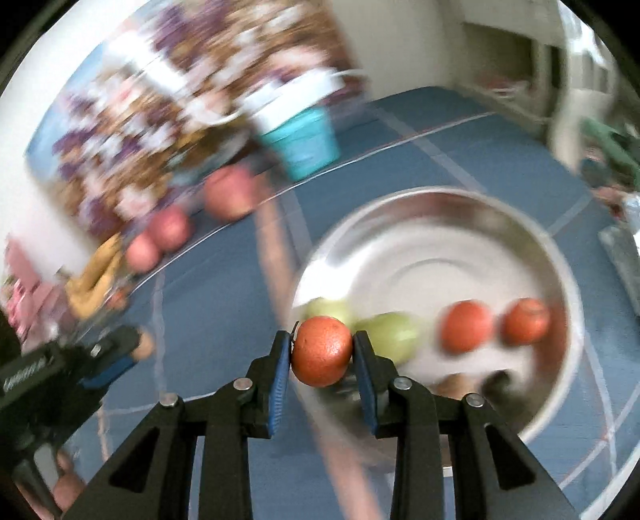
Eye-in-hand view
If I'm looking through this camera, how far away is the surface at [213, 200]? (in cm) -> 29.6 centimeters
Tell me which of the surface at [118, 189] and the surface at [275, 376] sits nearer to the lens. -> the surface at [275, 376]
Can you tell how far the surface at [455, 308] is from the camera? (in cm) -> 15.5 centimeters
What is the depth value of the surface at [209, 368]? (in cm) -> 23.3 centimeters
distance from the surface at [429, 149] to the surface at [275, 376]? (in cm) -> 32.9 centimeters
Guess how far the surface at [429, 149] is from the lens. (in cm) -> 27.7 centimeters
In this picture, how far from the camera is the surface at [361, 69]? (in cm) -> 33.9 centimeters
